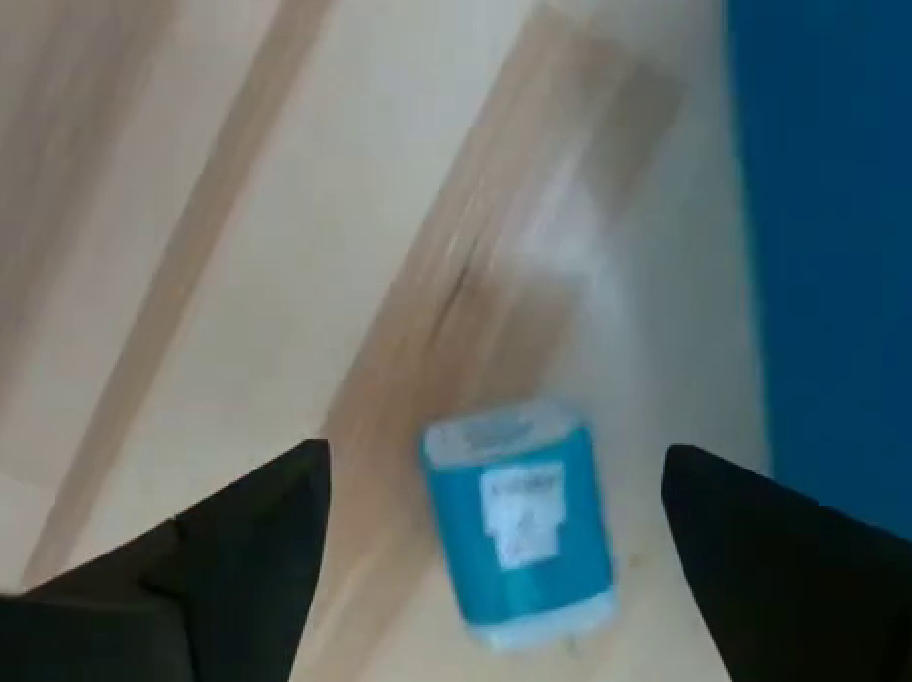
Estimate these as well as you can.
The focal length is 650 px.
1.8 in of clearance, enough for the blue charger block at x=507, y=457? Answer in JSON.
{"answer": true}
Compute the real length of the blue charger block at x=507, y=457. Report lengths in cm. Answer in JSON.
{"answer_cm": 4.6}
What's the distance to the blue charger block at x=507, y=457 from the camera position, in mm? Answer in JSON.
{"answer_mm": 117}
